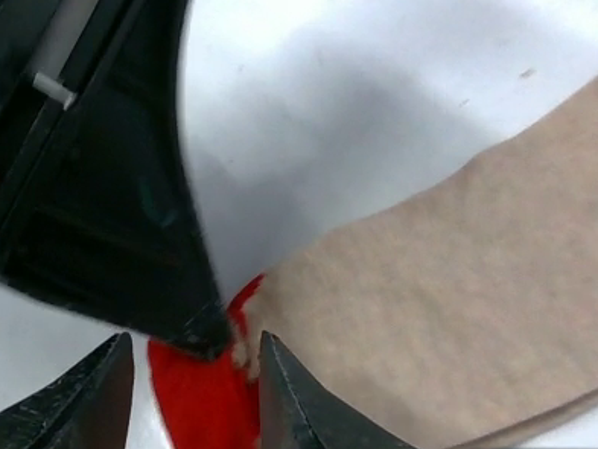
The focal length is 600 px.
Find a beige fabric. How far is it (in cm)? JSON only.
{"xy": [478, 311], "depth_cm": 18.3}
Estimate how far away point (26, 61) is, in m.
0.13
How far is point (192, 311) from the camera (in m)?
0.18
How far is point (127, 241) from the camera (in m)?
0.17
